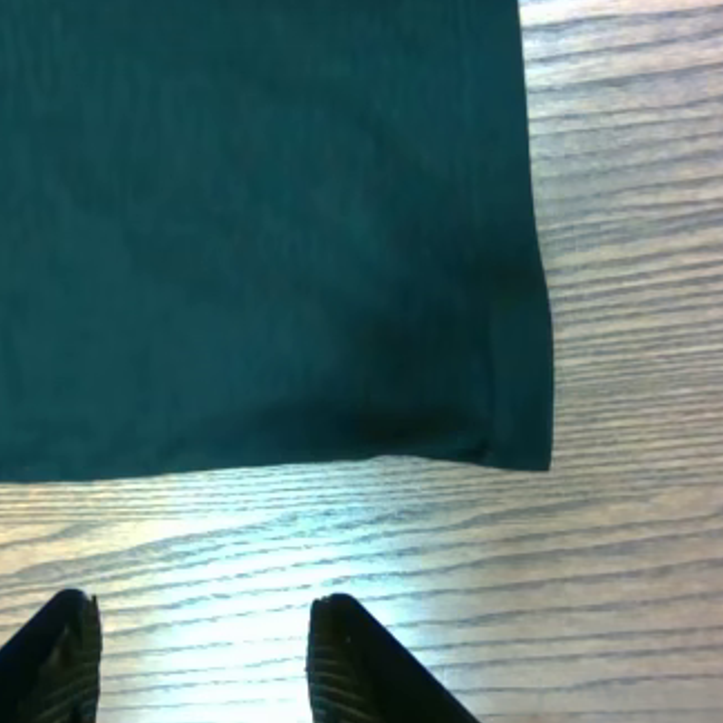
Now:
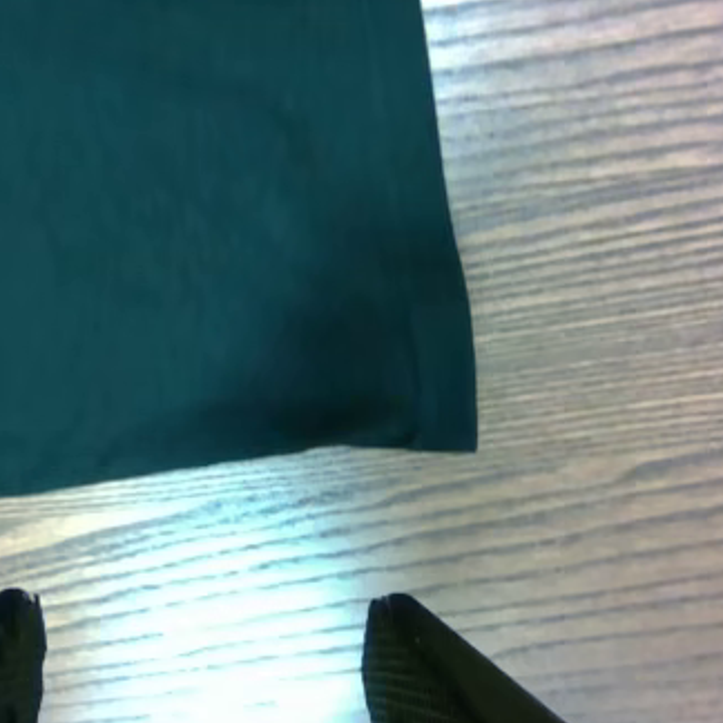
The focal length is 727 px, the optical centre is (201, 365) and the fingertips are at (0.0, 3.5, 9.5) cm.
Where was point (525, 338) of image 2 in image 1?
[620, 362]
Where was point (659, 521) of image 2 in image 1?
out of view
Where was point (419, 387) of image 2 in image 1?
[494, 402]
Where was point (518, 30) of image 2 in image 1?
[626, 47]
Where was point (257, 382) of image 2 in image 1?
[327, 387]
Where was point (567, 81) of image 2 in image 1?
[676, 99]
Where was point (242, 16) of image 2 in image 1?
[334, 21]
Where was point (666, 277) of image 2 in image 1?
out of view
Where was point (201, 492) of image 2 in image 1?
[278, 503]
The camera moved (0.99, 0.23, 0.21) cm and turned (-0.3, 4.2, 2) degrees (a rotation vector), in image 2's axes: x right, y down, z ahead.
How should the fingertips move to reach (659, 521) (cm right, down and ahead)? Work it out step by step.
In image 1: out of view, so can't triangulate
Depth ≈ 24.5 cm
Right of the camera ≈ 15.6 cm
Down from the camera ≈ 5.3 cm
From the fingertips = (right, down, depth) - fingertips = (15.6, 5.3, 24.5) - (0.0, 3.5, 9.5) = (15.6, 1.8, 15.0) cm
Would closing now pinch that exact spot? no
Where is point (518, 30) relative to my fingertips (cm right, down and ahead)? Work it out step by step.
In image 1: (626, 47)
Lens distortion: small
Without the rotation = (626, 47) rotated by (0.3, -4.2, -2) degrees = (547, 41)
Parallax in x = 547 - 518 = 29 px
Pixels from centre = 547 - 201 = 346 px
Depth = (focal length * move right - pixels from centre * move ahead) / parallax = (727 * 0.99 - 346 * 0.21) / 29 = (719.73 - 72.66) / 29 = 647.07 / 29 = 22.3 cm
Right of the camera ≈ 9.9 cm
Down from the camera ≈ -10.4 cm
From the fingertips = (right, down, depth) - fingertips = (9.9, -10.4, 22.3) - (0.0, 3.5, 9.5) = (9.9, -13.9, 12.8) cm
Would closing now pinch that exact spot? no
